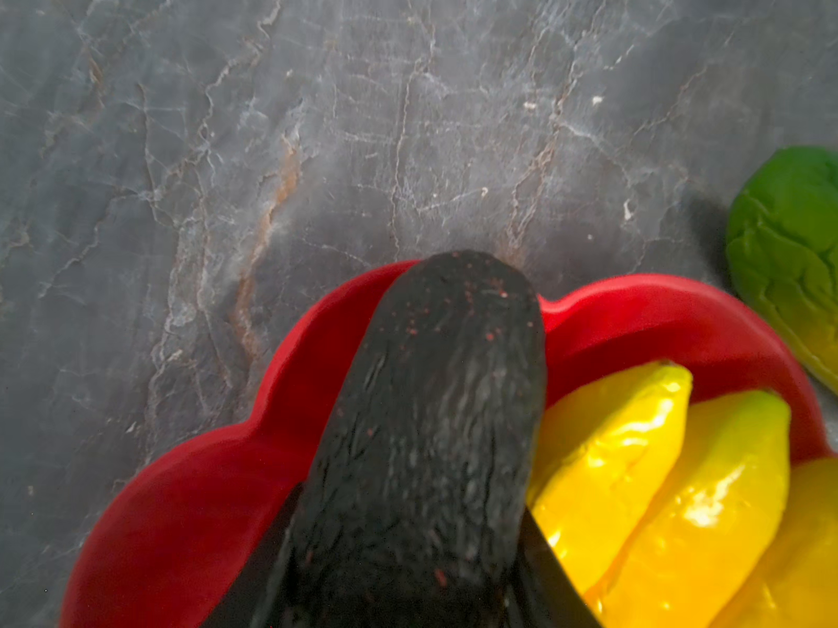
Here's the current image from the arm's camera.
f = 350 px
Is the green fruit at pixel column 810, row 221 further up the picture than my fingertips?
Yes.
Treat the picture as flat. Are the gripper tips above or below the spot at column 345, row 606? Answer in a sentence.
In the picture, the gripper tips are above the spot at column 345, row 606.
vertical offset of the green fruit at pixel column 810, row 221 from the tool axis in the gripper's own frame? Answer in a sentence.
For the arm to point straight at the green fruit at pixel column 810, row 221, its up/down shift in the gripper's frame is 5.7 centimeters up.
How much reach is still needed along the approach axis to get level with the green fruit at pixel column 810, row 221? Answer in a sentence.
Ignoring sideways offset, the green fruit at pixel column 810, row 221 is ahead of the fingertips along the approach axis by 6.1 centimeters.
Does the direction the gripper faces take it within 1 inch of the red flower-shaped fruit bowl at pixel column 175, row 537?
No
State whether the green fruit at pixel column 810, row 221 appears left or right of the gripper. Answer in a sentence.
To bring the tool in line with the green fruit at pixel column 810, row 221, nudge it right.
